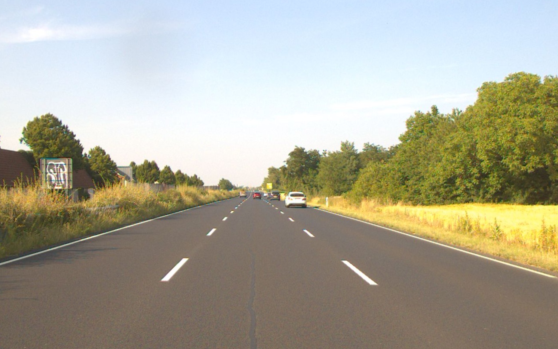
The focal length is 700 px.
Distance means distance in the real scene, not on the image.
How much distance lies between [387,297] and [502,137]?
47740 millimetres

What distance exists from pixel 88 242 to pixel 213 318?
1210 centimetres

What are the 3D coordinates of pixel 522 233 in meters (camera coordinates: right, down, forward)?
(8.42, 1.93, 24.30)

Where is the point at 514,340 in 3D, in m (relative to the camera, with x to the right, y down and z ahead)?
(2.43, 1.64, 7.24)

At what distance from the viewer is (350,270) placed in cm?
1307

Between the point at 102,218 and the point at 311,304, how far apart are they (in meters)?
19.1

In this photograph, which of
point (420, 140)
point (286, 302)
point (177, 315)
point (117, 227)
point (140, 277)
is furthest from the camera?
point (420, 140)

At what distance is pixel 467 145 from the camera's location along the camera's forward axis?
58.3m

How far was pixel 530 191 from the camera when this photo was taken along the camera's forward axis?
59693mm

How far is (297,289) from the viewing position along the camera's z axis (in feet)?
35.2

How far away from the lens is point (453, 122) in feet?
230

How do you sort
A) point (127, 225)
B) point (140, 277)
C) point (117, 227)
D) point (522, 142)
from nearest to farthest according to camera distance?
point (140, 277) < point (117, 227) < point (127, 225) < point (522, 142)

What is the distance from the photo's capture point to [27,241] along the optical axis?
17.4 meters

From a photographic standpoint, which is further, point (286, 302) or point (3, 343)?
point (286, 302)

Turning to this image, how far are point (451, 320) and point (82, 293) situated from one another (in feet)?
17.3

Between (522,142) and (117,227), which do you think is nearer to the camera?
(117,227)

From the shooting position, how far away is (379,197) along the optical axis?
64.1m

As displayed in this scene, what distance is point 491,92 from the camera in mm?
60179

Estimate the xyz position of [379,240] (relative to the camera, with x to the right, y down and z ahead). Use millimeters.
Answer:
(3154, 1958, 21960)

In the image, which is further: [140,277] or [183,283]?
[140,277]

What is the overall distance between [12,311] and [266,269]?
18.9 feet

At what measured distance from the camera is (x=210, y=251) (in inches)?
673

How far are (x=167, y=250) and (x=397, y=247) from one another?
248 inches
